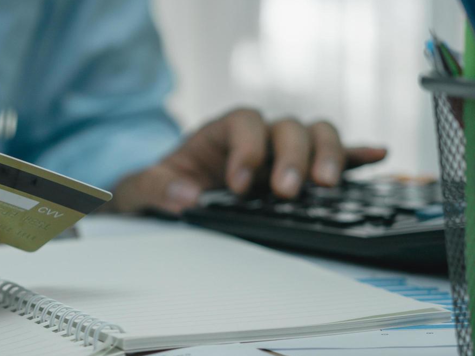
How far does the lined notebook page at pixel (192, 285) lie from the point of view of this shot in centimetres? Close to 49.3cm.
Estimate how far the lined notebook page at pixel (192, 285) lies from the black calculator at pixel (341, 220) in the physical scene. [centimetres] Somewhere around 11.2cm.
